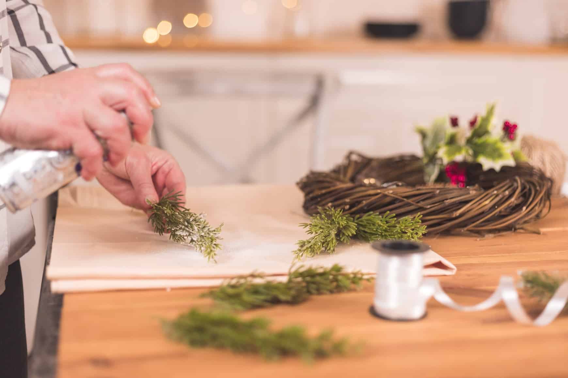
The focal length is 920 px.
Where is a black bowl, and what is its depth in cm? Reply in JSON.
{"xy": [390, 30], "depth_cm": 268.2}
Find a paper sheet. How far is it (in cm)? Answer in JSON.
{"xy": [166, 265], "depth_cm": 95.5}
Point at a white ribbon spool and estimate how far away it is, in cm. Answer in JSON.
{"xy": [400, 281], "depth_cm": 84.5}
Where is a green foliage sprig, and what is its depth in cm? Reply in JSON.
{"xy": [251, 335], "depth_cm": 79.8}
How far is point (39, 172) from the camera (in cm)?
88.0
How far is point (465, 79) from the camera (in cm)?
273.9
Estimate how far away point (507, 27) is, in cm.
281.0
